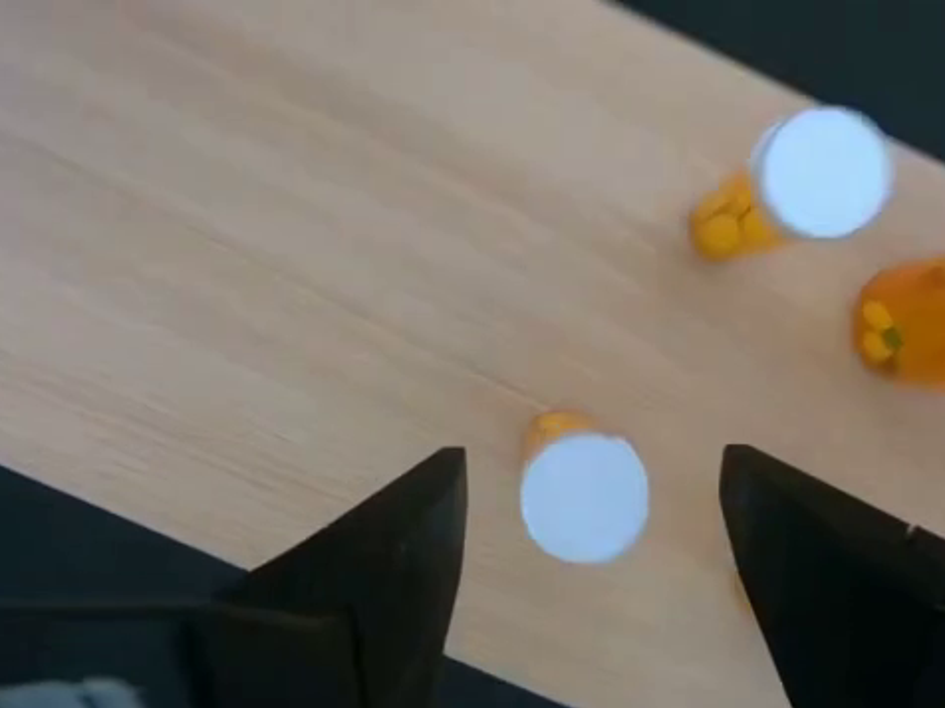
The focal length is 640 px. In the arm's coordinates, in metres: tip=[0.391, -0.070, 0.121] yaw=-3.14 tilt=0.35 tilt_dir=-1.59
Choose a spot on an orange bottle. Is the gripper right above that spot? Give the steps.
Orange bottle: at (584, 492)
Spot straight below the gripper: (584, 451)
Offset right in the picture ≈ 0.000 m
Offset up in the picture ≈ -0.009 m
Picture right, in the arm's axes = (cos(yaw), sin(yaw)) = (cos(-3.14), sin(-3.14)) = (-1.000, -0.002)
Picture up, in the arm's axes = (-sin(yaw), cos(yaw)) = (0.002, -1.000)
Move = offset right × picture right + offset up × picture up = 0.000 × (-1.000, -0.002) + (-0.009) × (0.002, -1.000) = (0.000, 0.009) m
Target = tip + move = (0.391, -0.070) + (0.000, 0.009) = (0.391, -0.061) m
Distance to move = √(0.000² + 0.009²) = 0.009 m
Lined up (within 0.02 m)? 0.009 < 0.02, so yes
